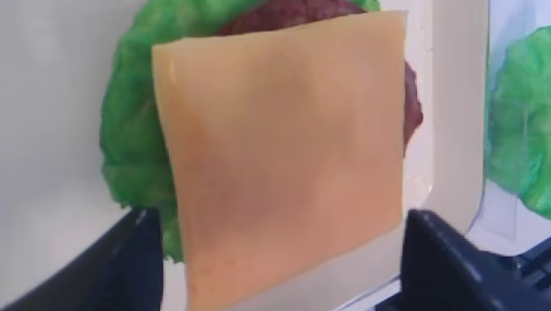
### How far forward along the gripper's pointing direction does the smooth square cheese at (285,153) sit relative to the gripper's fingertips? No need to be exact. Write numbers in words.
Four centimetres.

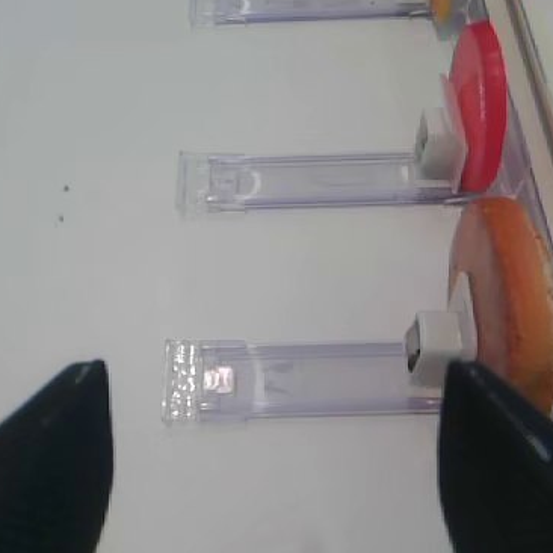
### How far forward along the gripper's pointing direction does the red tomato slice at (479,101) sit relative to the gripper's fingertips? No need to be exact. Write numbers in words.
Twenty-three centimetres.

